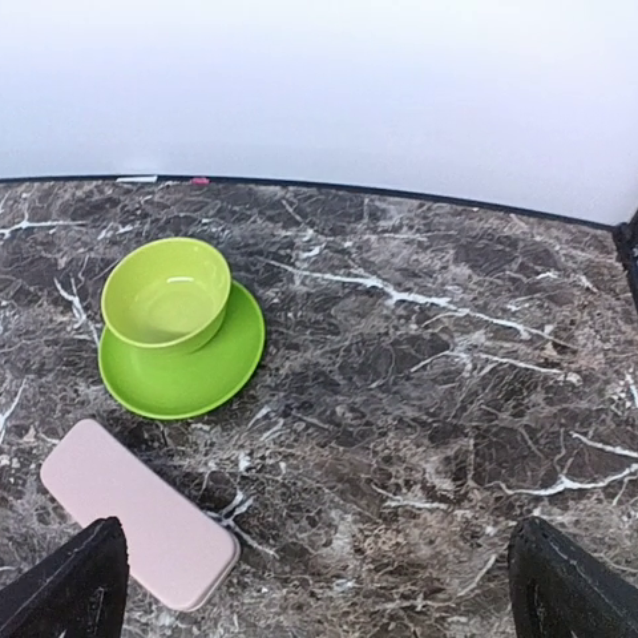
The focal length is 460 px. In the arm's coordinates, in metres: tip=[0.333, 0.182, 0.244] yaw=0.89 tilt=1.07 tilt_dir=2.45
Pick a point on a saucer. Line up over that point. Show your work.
Saucer: at (158, 382)
Going straight down, the gripper lands at: (312, 588)
Error right in the image ≈ -0.132 m
Error up in the image ≈ 0.162 m
Image right, in the arm's axes = (cos(yaw), sin(yaw)) = (cos(0.89), sin(0.89)) = (0.629, 0.777)
Image up, in the arm's axes = (-sin(yaw), cos(yaw)) = (-0.777, 0.629)
Move = error right * image right + error up * image up = -0.132 * (0.629, 0.777) + 0.162 * (-0.777, 0.629) = (-0.209, -0.001) m
New position = tip + move = (0.333, 0.182) + (-0.209, -0.001) = (0.124, 0.181) m
Length of the move = sqrt((-0.209)^2 + (-0.001)^2) = 0.209 m
Lined up before the move (within 0.02 m)? 0.209 >= 0.02, so no
